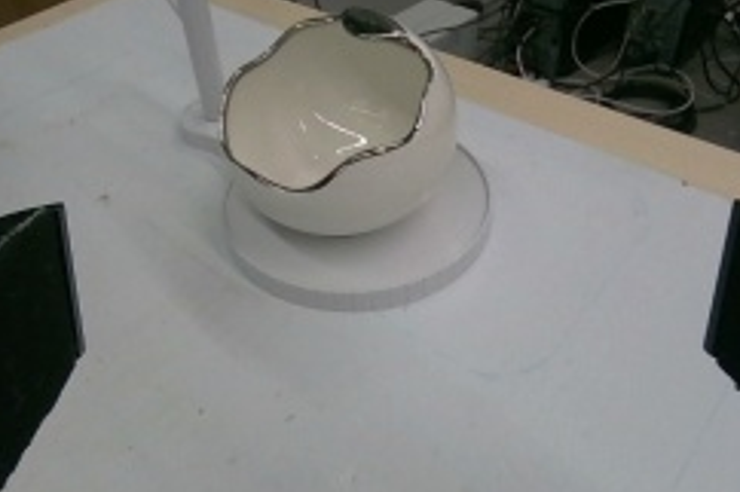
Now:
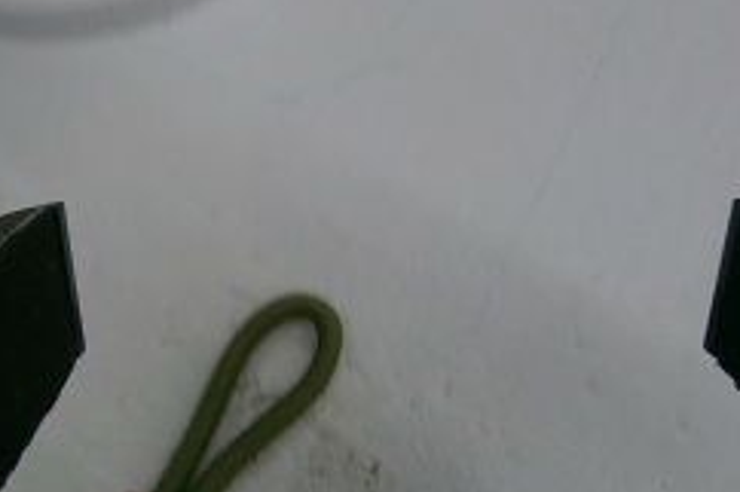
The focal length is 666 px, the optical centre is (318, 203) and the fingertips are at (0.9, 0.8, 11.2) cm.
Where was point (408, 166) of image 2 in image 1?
[577, 439]
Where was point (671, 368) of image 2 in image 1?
out of view
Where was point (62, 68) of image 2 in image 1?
[334, 332]
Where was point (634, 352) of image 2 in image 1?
out of view
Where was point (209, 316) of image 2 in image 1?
out of view
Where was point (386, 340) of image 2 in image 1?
out of view
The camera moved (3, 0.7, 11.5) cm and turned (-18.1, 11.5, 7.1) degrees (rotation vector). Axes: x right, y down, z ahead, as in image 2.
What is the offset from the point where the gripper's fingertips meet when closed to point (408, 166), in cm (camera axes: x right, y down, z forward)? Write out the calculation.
Same point in image 1: (577, 439)
Lens distortion: small, but the parallax is too slight for a reliable depth
Estimated depth ≈ 21.1 cm
Right of the camera = (x − centre x) × depth ÷ focal length = (408 − 318) × 21.1 ÷ 666 = 2.9 cm
Down from the camera = (y − centre y) × depth ÷ focal length = (166 − 203) × 21.1 ÷ 666 = -1.2 cm
Offset = (right, down, depth) − fingertips = (2.9, -1.2, 21.1) − (0.9, 0.8, 11.2) = (2.0, -2.0, 9.9) cm
Would closing now pinch that exact spot? no
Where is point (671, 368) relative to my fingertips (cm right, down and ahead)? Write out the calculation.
Same point in image 1: out of view, so can't triangulate
Estimated depth ≈ 17.7 cm
Right of the camera = (x − centre x) × depth ÷ focal length = (671 − 318) × 17.7 ÷ 666 = 9.4 cm
Down from the camera = (y − centre y) × depth ÷ focal length = (368 − 203) × 17.7 ÷ 666 = 4.4 cm
Offset = (right, down, depth) − fingertips = (9.4, 4.4, 17.7) − (0.9, 0.8, 11.2) = (8.5, 3.6, 6.5) cm
Would closing now pinch that exact spot? no
